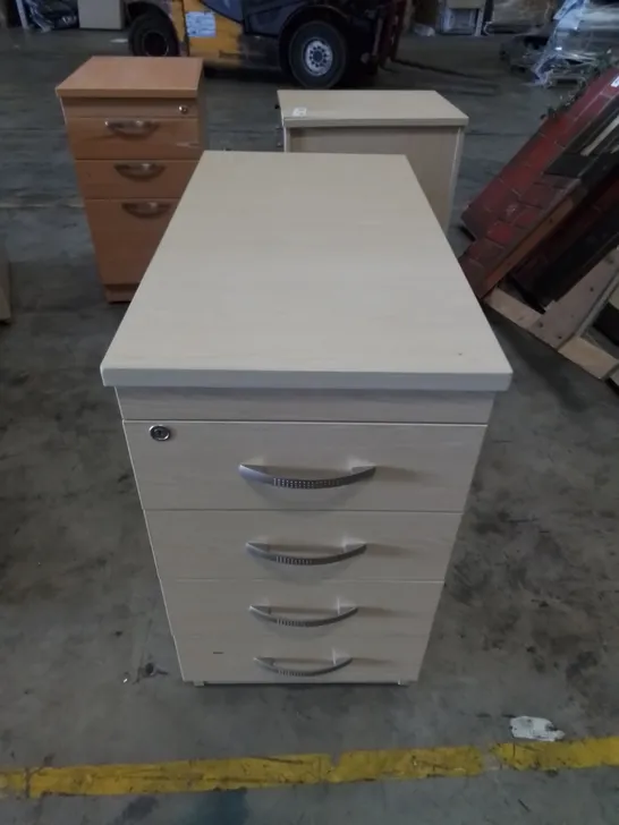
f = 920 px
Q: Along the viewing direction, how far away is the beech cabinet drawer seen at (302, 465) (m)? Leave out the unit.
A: 1.181
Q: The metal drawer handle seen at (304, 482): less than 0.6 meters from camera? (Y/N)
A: N
